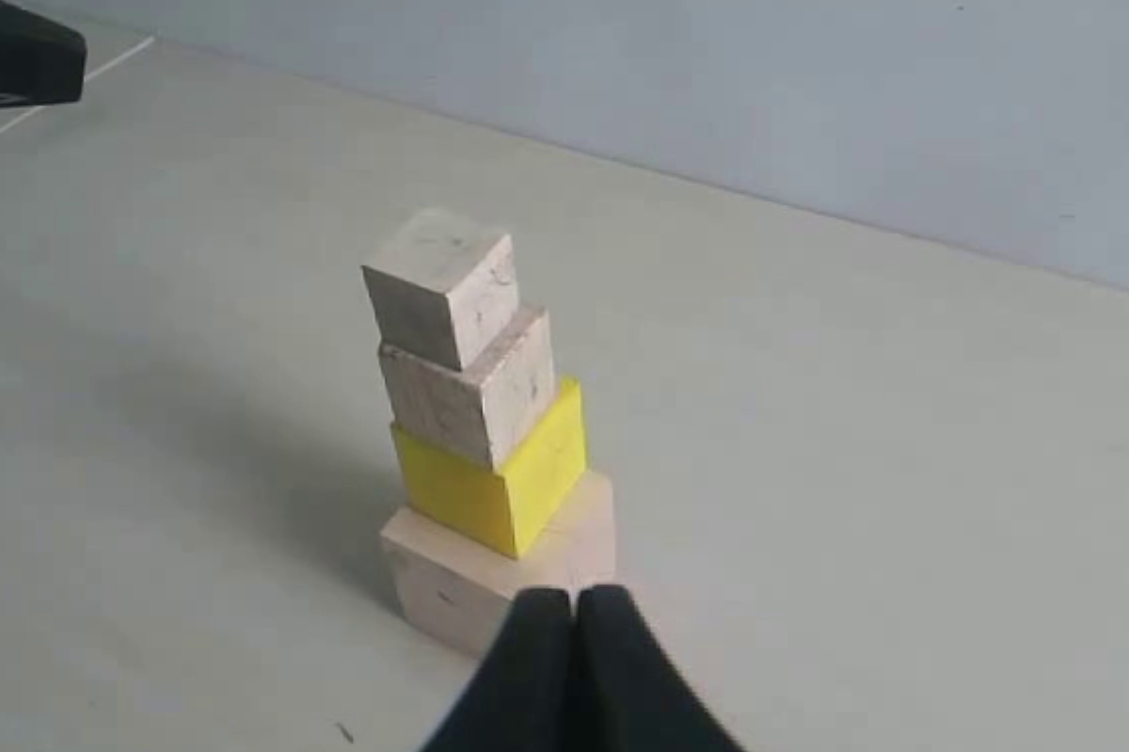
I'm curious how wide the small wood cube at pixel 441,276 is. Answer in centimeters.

Approximately 5.7 cm.

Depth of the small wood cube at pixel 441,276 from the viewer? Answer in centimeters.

Approximately 34.3 cm.

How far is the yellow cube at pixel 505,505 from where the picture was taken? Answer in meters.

Approximately 0.409 m.

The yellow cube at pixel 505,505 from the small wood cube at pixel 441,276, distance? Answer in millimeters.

Approximately 112 mm.

